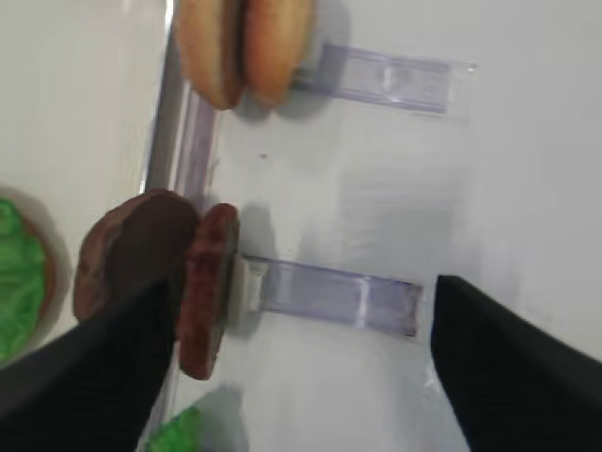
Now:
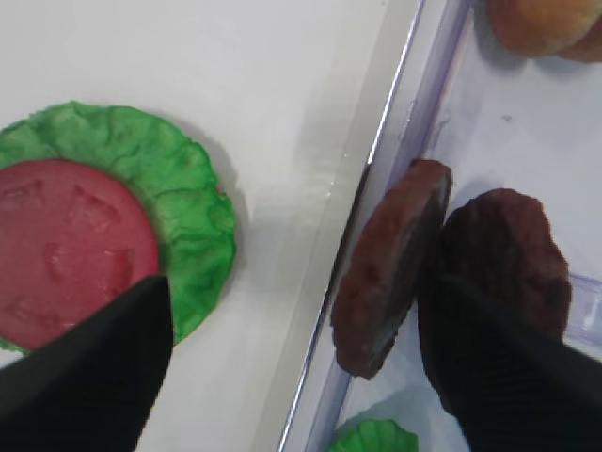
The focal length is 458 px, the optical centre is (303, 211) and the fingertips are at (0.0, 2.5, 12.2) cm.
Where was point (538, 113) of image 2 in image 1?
[287, 149]
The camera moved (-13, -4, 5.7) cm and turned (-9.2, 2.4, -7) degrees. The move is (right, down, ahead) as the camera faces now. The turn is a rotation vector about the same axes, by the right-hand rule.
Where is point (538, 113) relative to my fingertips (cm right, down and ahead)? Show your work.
Same point in image 1: (287, 149)
Lens distortion: small
With the camera's turn undone = (287, 149) rotated by (9.2, -2.4, 7) degrees = (279, 69)
Parallax in x = 279 − 538 = -259 px
Pixels from centre = 279 − 303 = -24 px
Depth = (focal length × move right − pixels from centre × move ahead) / parallax = (458 × (-13) − (-24) × 5.7) / (-259) = (-5954 − (-136.8)) / (-259) = -5817.2 / (-259) = 22.5 cm
Right of the camera = (x − centre x) × depth / focal length = (538 − 303) × 22.5 / 458 = 11.5 cm
Down from the camera = (y − centre y) × depth / focal length = (113 − 211) × 22.5 / 458 = -4.8 cm
From the fingertips = (right, down, depth) − fingertips = (11.5, -4.8, 22.5) − (0.0, 2.5, 12.2) = (11.5, -7.3, 10.3) cm
Would closing now pinch that exact spot? no
